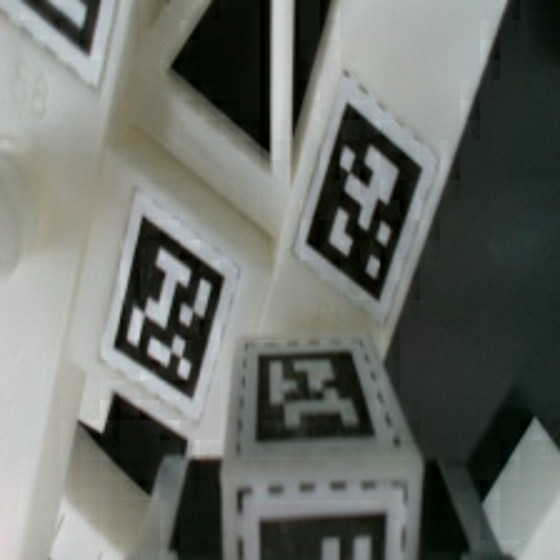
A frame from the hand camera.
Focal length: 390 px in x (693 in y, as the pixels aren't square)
- the point at (x=98, y=136) depth from viewpoint (cm): 8.4
- depth reading for the point at (x=186, y=123) (cm): 9.3
- nearest to cam (the point at (x=78, y=263)|the point at (x=511, y=61)): point at (x=78, y=263)
- viewer distance to the point at (x=448, y=111) (cm): 8.8
